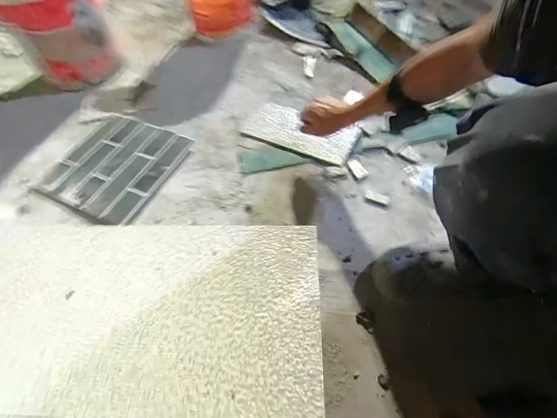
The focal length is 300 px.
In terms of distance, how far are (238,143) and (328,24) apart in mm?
637

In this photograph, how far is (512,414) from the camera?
404 millimetres

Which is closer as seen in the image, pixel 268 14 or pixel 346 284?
pixel 346 284

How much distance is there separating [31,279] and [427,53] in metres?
0.77

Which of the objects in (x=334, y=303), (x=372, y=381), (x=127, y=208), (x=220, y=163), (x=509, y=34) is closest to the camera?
(x=509, y=34)

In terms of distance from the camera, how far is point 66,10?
0.81 metres

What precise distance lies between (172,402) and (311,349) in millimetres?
195

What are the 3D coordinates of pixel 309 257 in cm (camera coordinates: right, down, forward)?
(5.2, 8.2, 50.3)

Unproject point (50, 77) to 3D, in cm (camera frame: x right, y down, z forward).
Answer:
(-73.0, -42.0, 95.0)

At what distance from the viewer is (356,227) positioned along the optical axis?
2.094 feet

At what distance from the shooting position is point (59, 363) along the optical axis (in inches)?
16.76

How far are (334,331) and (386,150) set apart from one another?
466 mm

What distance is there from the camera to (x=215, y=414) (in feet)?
1.24

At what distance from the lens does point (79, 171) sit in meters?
0.75

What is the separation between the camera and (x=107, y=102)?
3.136ft

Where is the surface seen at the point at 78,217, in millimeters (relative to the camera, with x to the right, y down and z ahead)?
(-450, 18, 667)

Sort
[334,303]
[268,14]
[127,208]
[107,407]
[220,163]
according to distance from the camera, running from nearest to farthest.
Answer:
[107,407]
[334,303]
[127,208]
[220,163]
[268,14]

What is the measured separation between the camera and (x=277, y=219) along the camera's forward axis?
66.4cm

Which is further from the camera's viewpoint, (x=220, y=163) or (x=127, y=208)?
(x=220, y=163)

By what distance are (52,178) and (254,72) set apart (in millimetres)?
641

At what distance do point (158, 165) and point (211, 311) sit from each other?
1.389 feet

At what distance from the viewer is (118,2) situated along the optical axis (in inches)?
52.43

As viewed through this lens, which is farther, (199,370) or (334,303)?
(334,303)
